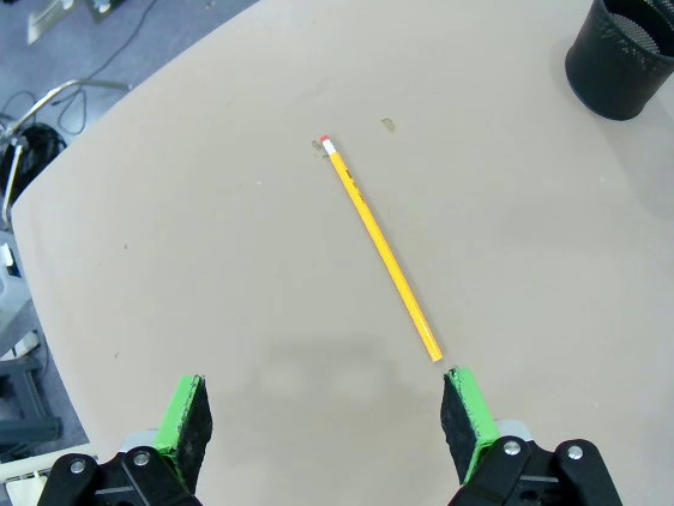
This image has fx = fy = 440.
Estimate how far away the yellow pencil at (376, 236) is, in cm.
32.6
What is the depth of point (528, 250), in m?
0.285
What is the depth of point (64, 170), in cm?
39.3
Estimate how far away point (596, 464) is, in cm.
8.6
